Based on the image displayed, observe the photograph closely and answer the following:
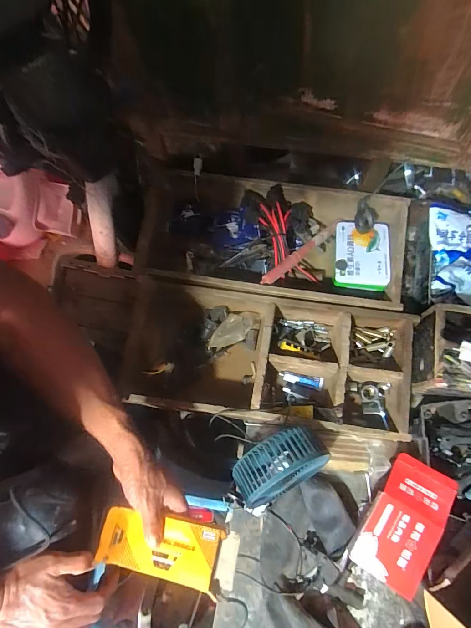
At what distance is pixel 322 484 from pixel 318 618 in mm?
233

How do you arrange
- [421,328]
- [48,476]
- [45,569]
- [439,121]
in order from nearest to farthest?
1. [45,569]
2. [48,476]
3. [439,121]
4. [421,328]

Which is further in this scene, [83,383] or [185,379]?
[185,379]

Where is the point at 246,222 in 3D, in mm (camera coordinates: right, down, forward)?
(32, -184, 773)

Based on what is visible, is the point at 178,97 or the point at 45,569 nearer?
the point at 45,569

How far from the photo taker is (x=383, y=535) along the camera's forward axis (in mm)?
488

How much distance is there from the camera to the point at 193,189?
31.51 inches

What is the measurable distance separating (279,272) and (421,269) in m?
0.333

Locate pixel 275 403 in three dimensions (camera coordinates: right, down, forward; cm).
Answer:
(8.7, 19.3, 66.4)

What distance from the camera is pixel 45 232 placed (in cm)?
134.5

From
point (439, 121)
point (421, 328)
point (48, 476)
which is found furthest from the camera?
point (421, 328)

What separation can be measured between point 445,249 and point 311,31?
440mm

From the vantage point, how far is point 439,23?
47.5cm

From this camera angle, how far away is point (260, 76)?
615mm

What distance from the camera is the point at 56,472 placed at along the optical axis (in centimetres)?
45.4

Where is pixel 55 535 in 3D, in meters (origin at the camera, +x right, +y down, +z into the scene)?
(-0.234, 0.296, 0.424)

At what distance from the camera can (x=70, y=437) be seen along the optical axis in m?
0.402

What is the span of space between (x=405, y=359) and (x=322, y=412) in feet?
0.623

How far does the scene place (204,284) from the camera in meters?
0.686

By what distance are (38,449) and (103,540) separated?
0.166 meters

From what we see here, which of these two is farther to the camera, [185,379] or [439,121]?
[185,379]

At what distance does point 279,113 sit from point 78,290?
24.22 inches

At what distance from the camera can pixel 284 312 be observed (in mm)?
701
